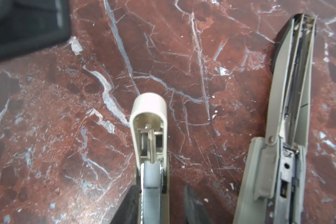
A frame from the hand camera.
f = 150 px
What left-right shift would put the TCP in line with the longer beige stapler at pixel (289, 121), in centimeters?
right 10.9 centimeters
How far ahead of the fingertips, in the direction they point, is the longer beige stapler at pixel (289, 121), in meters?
0.045 meters
